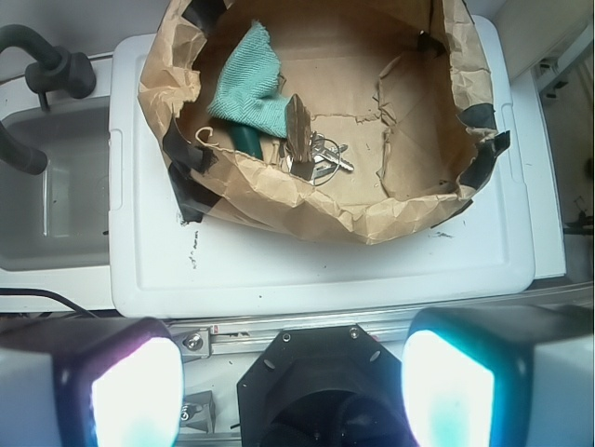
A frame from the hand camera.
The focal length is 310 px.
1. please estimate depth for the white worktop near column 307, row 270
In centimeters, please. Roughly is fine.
approx. 29 centimeters
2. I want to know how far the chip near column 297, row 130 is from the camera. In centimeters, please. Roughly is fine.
approx. 28 centimeters
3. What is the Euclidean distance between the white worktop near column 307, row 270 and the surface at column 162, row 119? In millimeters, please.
approx. 177 millimeters
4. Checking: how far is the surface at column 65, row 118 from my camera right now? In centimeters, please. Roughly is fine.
approx. 34 centimeters
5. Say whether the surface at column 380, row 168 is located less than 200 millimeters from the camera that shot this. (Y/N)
N
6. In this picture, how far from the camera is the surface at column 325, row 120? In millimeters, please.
approx. 307 millimeters
